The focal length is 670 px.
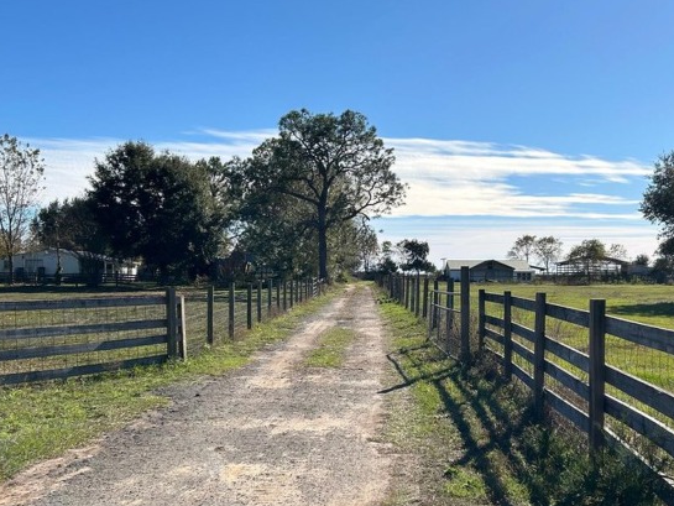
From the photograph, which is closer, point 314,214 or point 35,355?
point 35,355

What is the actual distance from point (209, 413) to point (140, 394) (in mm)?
1578

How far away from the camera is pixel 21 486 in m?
5.20

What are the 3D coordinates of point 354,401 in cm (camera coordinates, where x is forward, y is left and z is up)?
(860, -23, -195)

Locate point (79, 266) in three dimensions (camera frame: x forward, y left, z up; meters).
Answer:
(81.12, 30.36, -1.77)

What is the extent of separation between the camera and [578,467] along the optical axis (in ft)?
16.2

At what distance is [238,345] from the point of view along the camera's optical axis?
14.4 meters

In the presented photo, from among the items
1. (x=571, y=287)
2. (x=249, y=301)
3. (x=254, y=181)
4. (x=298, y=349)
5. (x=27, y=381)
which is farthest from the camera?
(x=571, y=287)

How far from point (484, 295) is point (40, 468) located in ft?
23.8

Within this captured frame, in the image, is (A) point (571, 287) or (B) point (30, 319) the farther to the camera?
(A) point (571, 287)

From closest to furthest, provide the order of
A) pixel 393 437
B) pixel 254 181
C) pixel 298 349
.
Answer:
pixel 393 437, pixel 298 349, pixel 254 181

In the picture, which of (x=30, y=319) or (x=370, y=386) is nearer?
(x=370, y=386)

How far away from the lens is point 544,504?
4.59m

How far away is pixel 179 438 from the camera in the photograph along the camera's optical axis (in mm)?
6734

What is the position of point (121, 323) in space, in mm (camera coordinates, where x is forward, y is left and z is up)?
(10662, 3373, -1126)

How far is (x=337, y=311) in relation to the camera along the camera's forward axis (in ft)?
92.6

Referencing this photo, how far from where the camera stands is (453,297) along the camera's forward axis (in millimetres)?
14101

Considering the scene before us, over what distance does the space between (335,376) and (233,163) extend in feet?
187

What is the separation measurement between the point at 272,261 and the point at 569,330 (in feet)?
140

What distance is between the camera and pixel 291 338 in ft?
54.4

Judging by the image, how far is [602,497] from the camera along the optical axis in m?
4.24

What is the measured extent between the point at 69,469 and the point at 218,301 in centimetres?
1643

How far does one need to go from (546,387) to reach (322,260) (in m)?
50.9
